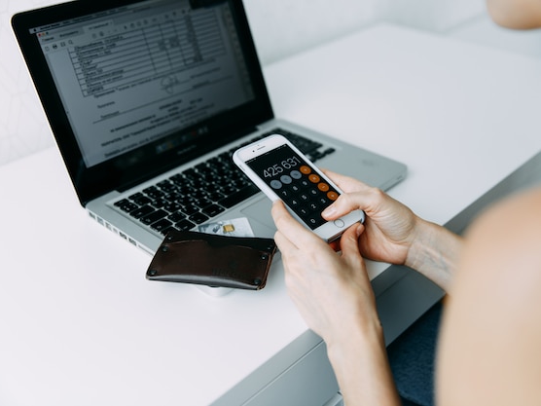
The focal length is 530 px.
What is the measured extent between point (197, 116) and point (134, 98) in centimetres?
9

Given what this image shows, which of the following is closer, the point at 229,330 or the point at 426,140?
the point at 229,330

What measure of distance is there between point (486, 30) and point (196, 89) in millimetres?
1073

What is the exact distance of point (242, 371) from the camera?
1.48 feet

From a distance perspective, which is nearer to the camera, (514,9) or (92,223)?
(514,9)

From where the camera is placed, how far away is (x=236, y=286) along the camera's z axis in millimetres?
499

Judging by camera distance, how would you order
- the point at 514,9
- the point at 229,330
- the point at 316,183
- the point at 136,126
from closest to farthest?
the point at 514,9 → the point at 229,330 → the point at 316,183 → the point at 136,126

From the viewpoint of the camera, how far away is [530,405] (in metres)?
0.29

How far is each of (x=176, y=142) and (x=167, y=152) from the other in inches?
0.8

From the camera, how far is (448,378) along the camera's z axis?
320mm

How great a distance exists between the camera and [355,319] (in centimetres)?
47

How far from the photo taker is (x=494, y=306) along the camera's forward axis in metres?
0.28

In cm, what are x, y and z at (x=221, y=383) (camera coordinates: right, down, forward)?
(-4, 15, 44)

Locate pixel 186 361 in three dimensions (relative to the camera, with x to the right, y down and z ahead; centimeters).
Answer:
(-7, 14, 46)

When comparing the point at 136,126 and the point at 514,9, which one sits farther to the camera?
the point at 136,126

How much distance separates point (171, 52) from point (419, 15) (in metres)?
0.79

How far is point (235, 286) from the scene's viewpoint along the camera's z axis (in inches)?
19.7

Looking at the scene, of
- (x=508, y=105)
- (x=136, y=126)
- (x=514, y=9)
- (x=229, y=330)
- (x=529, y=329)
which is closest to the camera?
(x=529, y=329)

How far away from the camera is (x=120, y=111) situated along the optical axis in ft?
2.22

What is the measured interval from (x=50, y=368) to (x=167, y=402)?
0.12m

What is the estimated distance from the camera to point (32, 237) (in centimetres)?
63

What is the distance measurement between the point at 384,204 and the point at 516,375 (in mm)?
269

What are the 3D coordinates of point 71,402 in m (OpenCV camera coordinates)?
(-0.16, 0.16, 0.44)
